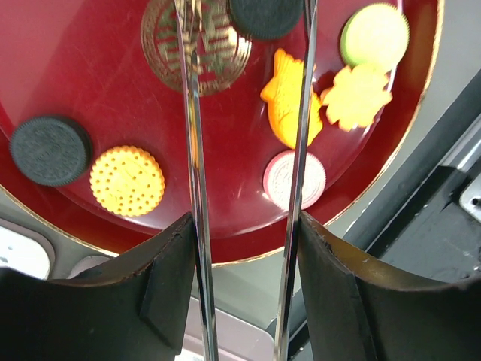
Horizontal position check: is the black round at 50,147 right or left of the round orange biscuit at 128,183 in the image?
left

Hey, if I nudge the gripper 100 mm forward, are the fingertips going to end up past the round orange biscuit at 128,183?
Yep

